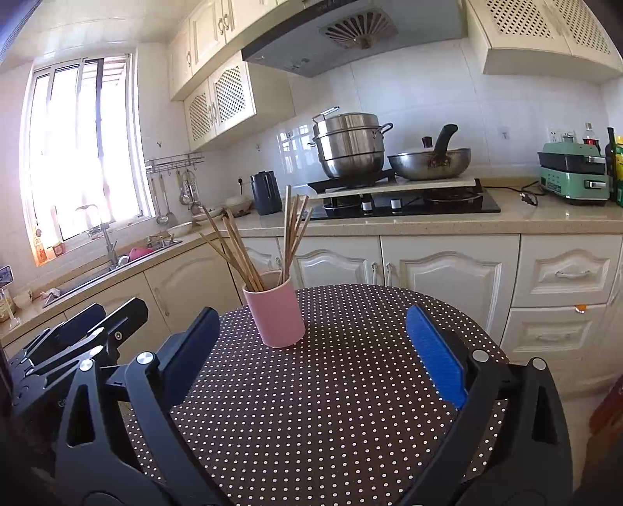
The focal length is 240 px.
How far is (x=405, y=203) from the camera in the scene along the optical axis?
800 millimetres

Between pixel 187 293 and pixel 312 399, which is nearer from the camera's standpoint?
pixel 312 399

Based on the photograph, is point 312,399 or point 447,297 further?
point 447,297

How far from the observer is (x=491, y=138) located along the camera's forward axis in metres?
0.793

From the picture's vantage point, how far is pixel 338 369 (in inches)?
11.90

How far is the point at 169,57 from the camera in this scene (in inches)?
47.31

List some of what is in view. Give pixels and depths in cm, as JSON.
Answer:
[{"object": "round brown polka-dot table", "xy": [331, 408], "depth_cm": 23.9}, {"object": "pink cup", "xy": [275, 314], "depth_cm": 35.6}]

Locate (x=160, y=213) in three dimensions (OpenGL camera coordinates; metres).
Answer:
(-1.027, 0.175, -1.378)

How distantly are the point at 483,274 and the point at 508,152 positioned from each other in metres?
0.692

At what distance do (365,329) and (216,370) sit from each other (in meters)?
0.259

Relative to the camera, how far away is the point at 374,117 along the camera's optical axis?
835 mm

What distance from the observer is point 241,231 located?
1.020 metres

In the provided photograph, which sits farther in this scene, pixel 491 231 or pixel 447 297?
pixel 447 297

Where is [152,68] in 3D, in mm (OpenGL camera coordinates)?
(-1214, 1295, -1158)

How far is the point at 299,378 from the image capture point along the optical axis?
298 millimetres

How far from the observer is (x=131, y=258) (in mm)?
950

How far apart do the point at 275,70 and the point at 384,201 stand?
41.64 inches

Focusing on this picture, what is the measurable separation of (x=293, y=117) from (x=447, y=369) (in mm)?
1517
